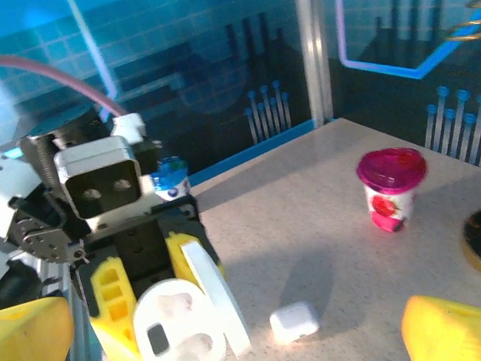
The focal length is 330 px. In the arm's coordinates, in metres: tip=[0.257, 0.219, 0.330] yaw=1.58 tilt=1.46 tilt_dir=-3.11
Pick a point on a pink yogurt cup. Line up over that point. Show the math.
Pink yogurt cup: at (392, 187)
Going straight down, the gripper lands: below the image
Gap right in the image: about 0.178 m
Gap up in the image: about 0.329 m
Image right, in the arm's axes = (cos(yaw), sin(yaw)) = (cos(1.58), sin(1.58)) = (-0.009, 1.000)
Image up, in the arm's axes = (-sin(yaw), cos(yaw)) = (-1.000, -0.009)
Move = gap right * image right + gap up * image up = 0.178 * (-0.009, 1.000) + 0.329 * (-1.000, -0.009) = (-0.331, 0.175) m
Target = tip + move = (0.257, 0.219) + (-0.331, 0.175) = (-0.074, 0.394) m
Length of the move = sqrt((-0.331)^2 + 0.175^2) = 0.374 m
Lined up before the move (within 0.02 m)? 0.374 >= 0.02, so no
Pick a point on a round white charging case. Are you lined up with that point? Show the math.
Round white charging case: at (180, 345)
Going straight down, the gripper lands: below the image
Gap right in the image: about -0.042 m
Gap up in the image: about 0.035 m
Image right, in the arm's axes = (cos(yaw), sin(yaw)) = (cos(1.58), sin(1.58)) = (-0.009, 1.000)
Image up, in the arm's axes = (-sin(yaw), cos(yaw)) = (-1.000, -0.009)
Move = gap right * image right + gap up * image up = -0.042 * (-0.009, 1.000) + 0.035 * (-1.000, -0.009) = (-0.035, -0.042) m
Target = tip + move = (0.257, 0.219) + (-0.035, -0.042) = (0.222, 0.177) m
Length of the move = sqrt((-0.035)^2 + (-0.042)^2) = 0.055 m
Lined up (within 0.02 m)? 0.055 >= 0.02, so no
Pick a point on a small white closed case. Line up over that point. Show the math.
Small white closed case: at (294, 322)
Going straight down, the gripper lands: below the image
Gap right in the image: about 0.010 m
Gap up in the image: about 0.203 m
Image right, in the arm's axes = (cos(yaw), sin(yaw)) = (cos(1.58), sin(1.58)) = (-0.009, 1.000)
Image up, in the arm's axes = (-sin(yaw), cos(yaw)) = (-1.000, -0.009)
Move = gap right * image right + gap up * image up = 0.010 * (-0.009, 1.000) + 0.203 * (-1.000, -0.009) = (-0.203, 0.008) m
Target = tip + move = (0.257, 0.219) + (-0.203, 0.008) = (0.054, 0.227) m
Length of the move = sqrt((-0.203)^2 + 0.008^2) = 0.203 m
Lined up before the move (within 0.02 m)? 0.203 >= 0.02, so no
